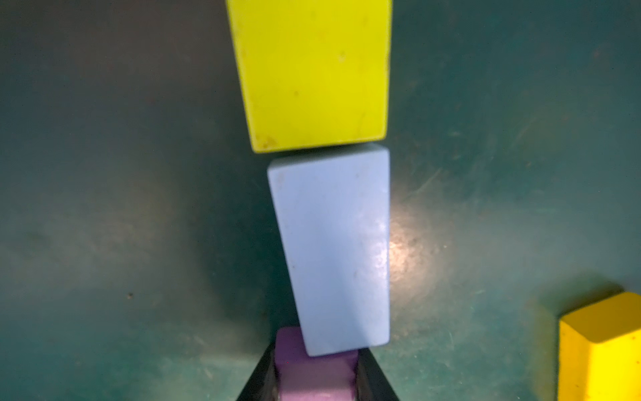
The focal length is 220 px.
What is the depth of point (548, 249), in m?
0.082
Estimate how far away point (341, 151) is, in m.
0.057
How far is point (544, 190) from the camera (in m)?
0.073
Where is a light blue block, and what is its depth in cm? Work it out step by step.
Location: (337, 284)
Endpoints: (326, 151), (360, 348)
Apparent size = sqrt((360 - 326)^2 + (348 - 151)^2) = 200 px
Physical size ≈ 6.2 cm
Distance = focal length * physical size / apparent size = 220 * 6.2 / 200 = 6.8 cm
